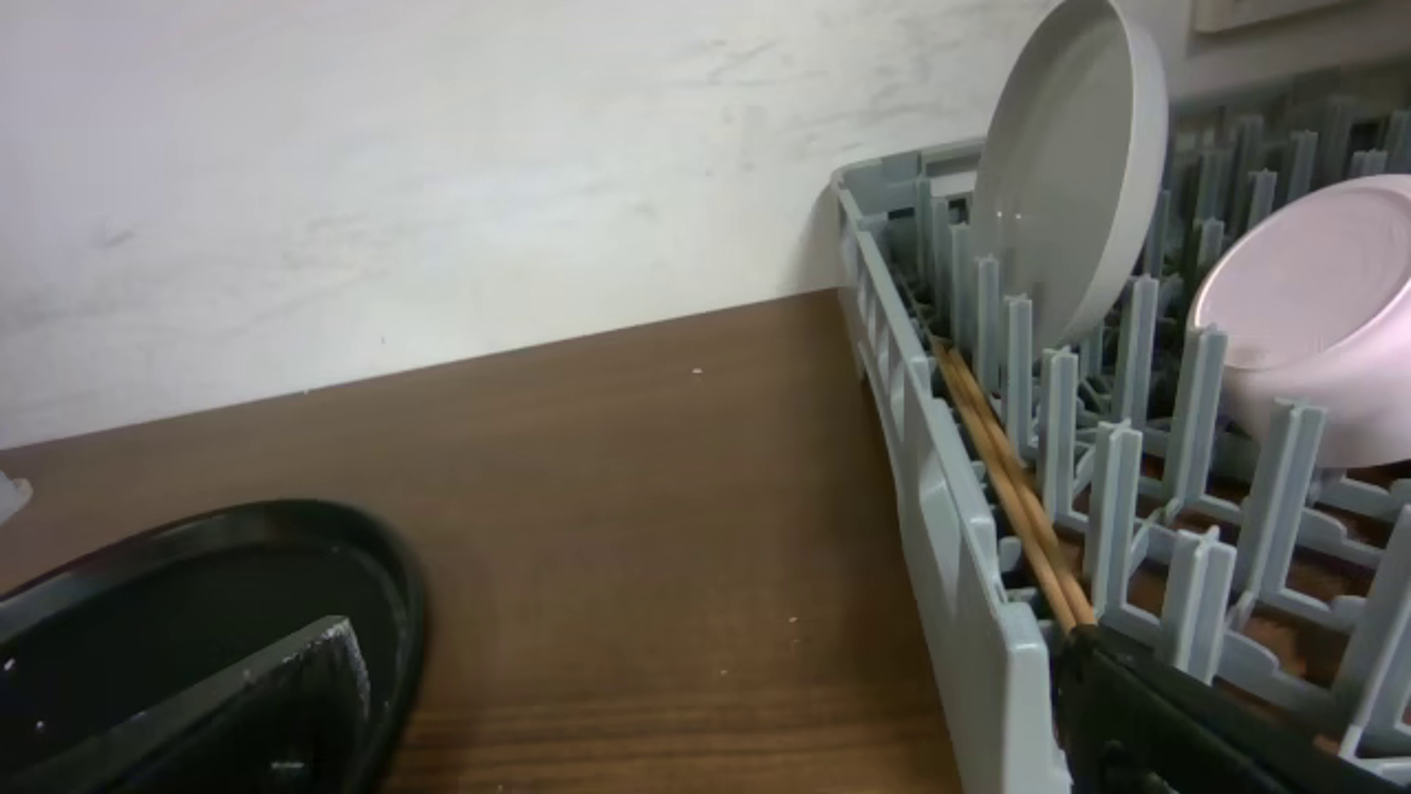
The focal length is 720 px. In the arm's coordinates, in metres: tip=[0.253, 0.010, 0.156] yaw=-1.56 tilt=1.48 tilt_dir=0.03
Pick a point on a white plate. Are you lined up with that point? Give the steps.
White plate: at (1074, 144)
Spot straight below the gripper: below the picture
Gap right in the picture ~ 0.193 m
Gap up in the picture ~ 0.328 m
Picture right, in the arm's axes = (cos(yaw), sin(yaw)) = (cos(-1.56), sin(-1.56)) = (0.011, -1.000)
Picture up, in the arm's axes = (-sin(yaw), cos(yaw)) = (1.000, 0.011)
Move = gap right * picture right + gap up * picture up = 0.193 * (0.011, -1.000) + 0.328 * (1.000, 0.011) = (0.330, -0.189) m
New position = tip + move = (0.253, 0.010) + (0.330, -0.189) = (0.583, -0.179) m
Distance to move = sqrt(0.330**2 + (-0.189)**2) = 0.380 m
Lined up (within 0.02 m)? 0.380 >= 0.02, so no
